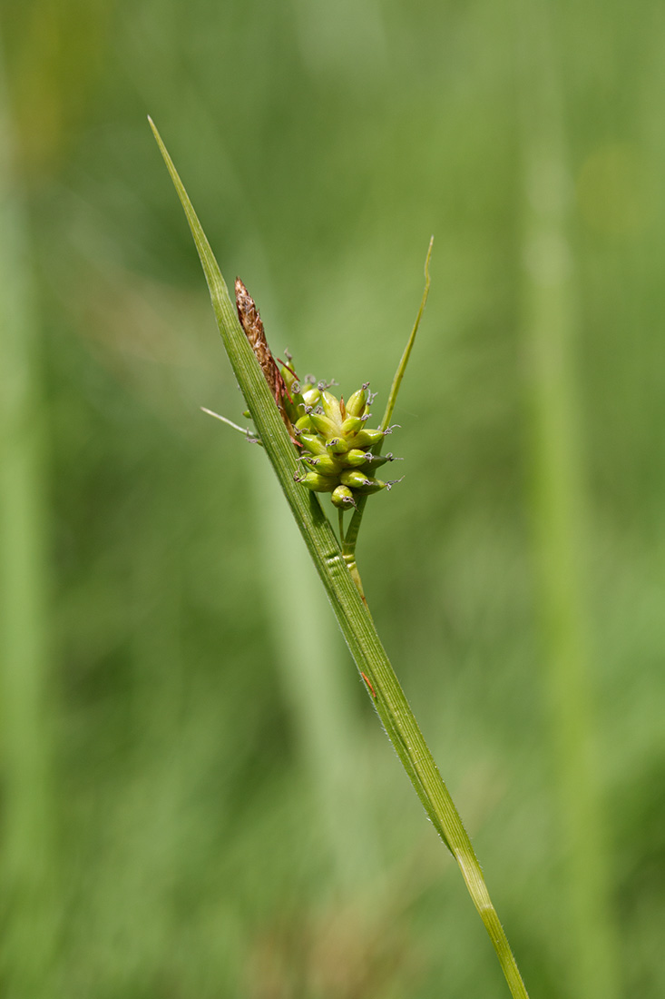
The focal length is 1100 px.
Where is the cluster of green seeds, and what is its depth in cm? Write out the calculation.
Location: (334, 440)
Edges: (285, 366), (363, 495)
Apparent size = sqrt((363 - 285)^2 + (495 - 366)^2) = 151 px
True size: about 1.0 cm
Depth = focal length * true size / apparent size = 1100 * 1.0 / 151 = 7.3 cm
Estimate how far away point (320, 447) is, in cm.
7.3
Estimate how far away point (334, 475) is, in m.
0.073
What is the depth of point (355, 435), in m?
0.073
